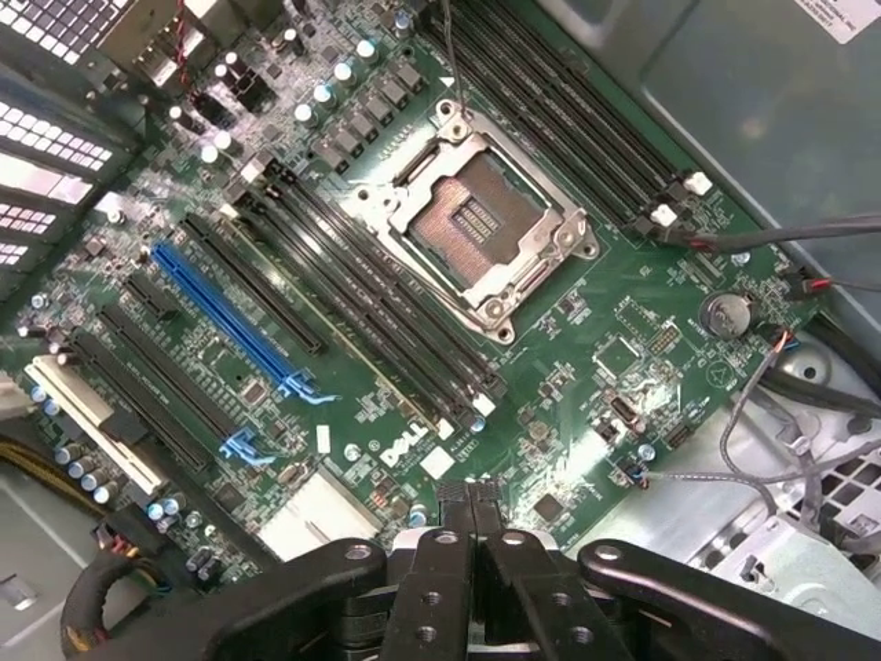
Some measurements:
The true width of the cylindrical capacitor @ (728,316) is two centimetres.
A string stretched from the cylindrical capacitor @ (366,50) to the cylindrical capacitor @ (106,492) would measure twenty-five centimetres.
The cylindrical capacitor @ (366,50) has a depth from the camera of twenty-five centimetres.
